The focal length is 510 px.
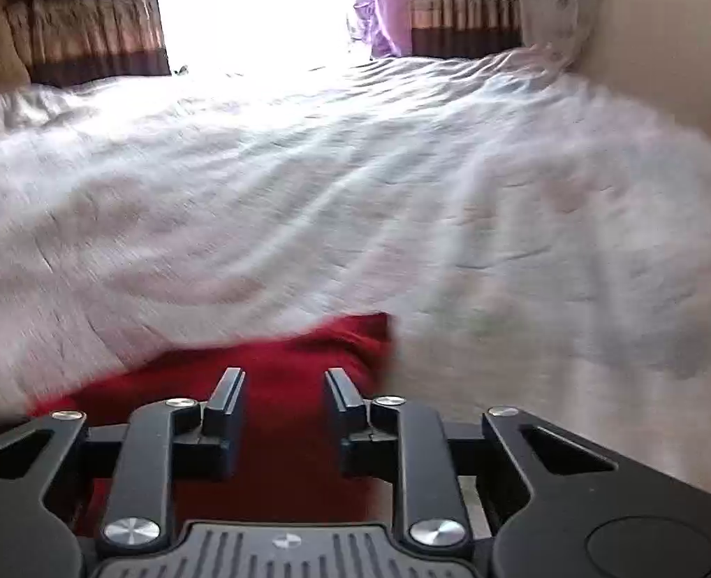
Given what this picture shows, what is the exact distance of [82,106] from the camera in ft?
3.533

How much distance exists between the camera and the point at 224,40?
7.376 feet

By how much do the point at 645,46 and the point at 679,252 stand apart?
154.5 cm

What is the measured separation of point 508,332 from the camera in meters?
0.327

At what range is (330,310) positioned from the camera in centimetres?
36.3

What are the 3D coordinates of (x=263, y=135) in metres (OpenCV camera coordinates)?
(-0.134, -0.230, 0.750)

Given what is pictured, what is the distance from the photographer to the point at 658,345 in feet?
1.003

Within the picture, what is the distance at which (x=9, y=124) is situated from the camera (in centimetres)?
104.4

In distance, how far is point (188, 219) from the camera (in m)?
0.503

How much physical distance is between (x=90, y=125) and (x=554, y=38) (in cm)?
169.8

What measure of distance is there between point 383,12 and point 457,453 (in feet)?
7.507

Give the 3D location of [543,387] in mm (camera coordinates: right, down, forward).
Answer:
(109, 56, 282)

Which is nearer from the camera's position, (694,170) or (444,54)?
(694,170)

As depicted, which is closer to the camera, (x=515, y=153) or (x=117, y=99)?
(x=515, y=153)

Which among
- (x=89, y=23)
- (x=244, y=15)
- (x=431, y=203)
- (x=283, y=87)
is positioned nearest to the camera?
(x=431, y=203)

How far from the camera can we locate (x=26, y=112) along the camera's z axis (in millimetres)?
1117

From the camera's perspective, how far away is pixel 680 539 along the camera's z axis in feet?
0.175

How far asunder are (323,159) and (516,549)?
626 mm

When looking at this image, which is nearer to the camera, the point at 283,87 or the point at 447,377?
the point at 447,377

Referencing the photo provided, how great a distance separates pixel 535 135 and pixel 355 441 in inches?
28.04

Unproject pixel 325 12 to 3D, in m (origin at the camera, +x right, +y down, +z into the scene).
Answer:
(-0.117, -1.394, 2.379)

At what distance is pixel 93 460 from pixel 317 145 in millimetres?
654

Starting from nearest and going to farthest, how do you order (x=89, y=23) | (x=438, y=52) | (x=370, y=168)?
(x=370, y=168) < (x=89, y=23) < (x=438, y=52)
